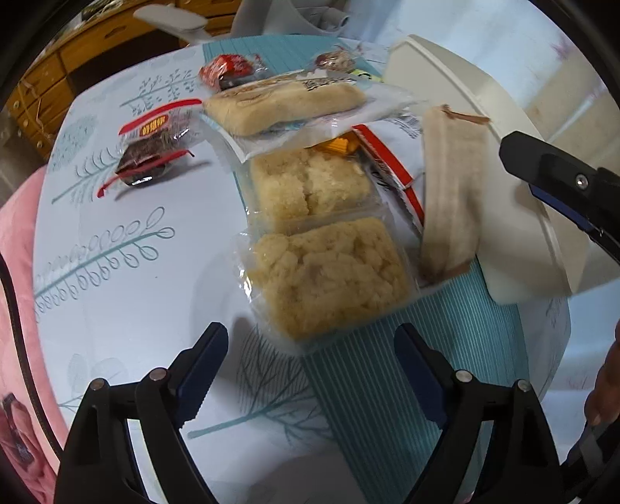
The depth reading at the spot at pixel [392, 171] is 13.5 centimetres.
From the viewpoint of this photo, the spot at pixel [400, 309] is 15.3 centimetres away.
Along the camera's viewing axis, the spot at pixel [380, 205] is 14.4 centimetres out.
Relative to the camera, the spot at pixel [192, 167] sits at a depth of 15.2 centimetres.
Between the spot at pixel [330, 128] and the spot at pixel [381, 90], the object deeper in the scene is the spot at pixel [381, 90].
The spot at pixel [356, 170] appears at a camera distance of 14.0 centimetres.
